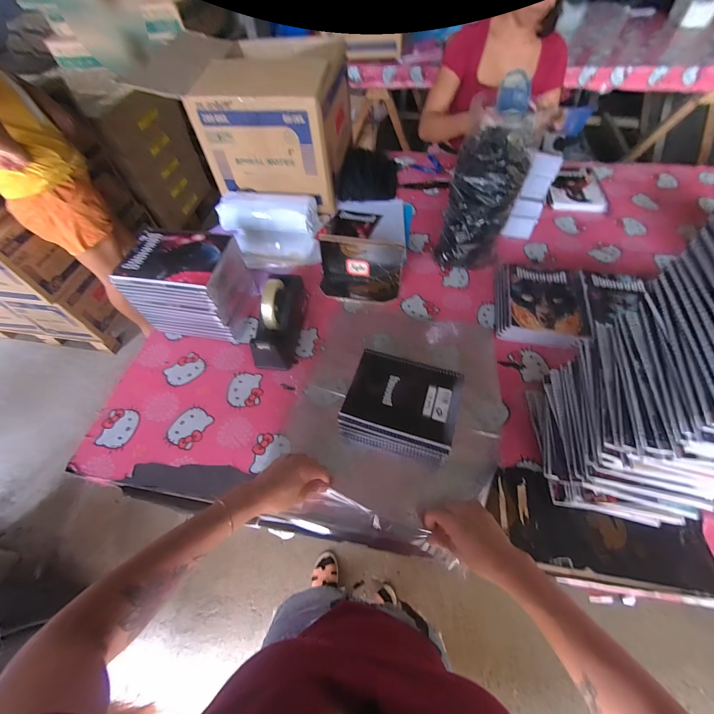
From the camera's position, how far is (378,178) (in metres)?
1.043

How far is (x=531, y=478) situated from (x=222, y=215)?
0.997m

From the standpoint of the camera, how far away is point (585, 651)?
344 mm

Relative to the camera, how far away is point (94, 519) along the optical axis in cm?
148.8

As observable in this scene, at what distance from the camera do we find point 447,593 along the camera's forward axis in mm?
1191

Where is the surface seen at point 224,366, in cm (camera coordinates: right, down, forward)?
(-29.2, 2.0, 71.7)

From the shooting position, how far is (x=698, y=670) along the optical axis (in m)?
1.121

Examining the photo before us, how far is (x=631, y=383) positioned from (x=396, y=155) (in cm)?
111.9

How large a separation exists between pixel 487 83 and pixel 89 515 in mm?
2371

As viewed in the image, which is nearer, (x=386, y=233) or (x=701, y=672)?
(x=386, y=233)

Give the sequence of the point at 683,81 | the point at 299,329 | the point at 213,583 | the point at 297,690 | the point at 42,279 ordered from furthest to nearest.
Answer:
1. the point at 683,81
2. the point at 42,279
3. the point at 213,583
4. the point at 299,329
5. the point at 297,690

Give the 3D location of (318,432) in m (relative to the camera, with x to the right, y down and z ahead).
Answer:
(-0.074, 0.147, 0.632)

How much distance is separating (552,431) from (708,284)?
31.1cm

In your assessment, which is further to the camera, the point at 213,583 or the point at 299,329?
the point at 213,583

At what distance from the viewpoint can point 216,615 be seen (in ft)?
4.008

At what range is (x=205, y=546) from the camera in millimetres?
408

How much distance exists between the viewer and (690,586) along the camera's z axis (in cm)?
48.5

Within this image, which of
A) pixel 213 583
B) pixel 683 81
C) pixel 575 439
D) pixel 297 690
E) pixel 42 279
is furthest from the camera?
pixel 683 81

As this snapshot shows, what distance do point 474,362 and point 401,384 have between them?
0.195m

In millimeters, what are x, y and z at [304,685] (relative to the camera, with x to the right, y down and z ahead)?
(-35, 217, 215)

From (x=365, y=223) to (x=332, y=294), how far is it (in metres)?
0.279

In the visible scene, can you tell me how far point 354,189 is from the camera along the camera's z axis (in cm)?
102.8

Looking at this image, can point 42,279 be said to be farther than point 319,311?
Yes
